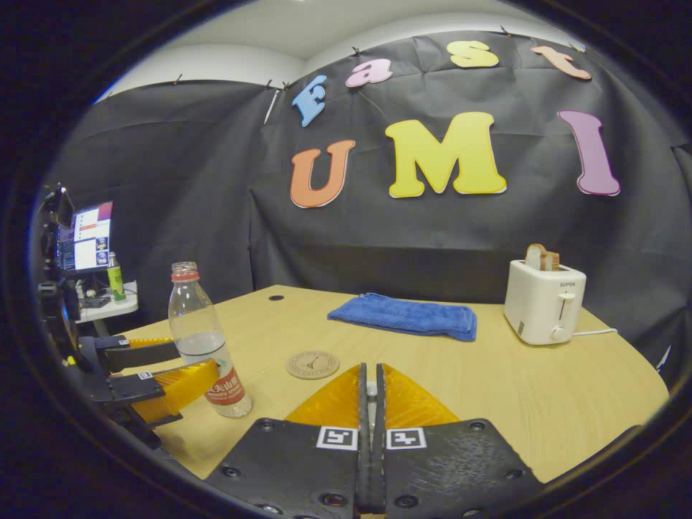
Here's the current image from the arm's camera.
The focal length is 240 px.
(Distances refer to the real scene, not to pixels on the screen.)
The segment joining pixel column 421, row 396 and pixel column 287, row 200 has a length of 1.019 meters.
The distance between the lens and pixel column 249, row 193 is 1.105 meters.
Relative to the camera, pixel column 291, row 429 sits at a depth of 0.065 meters.
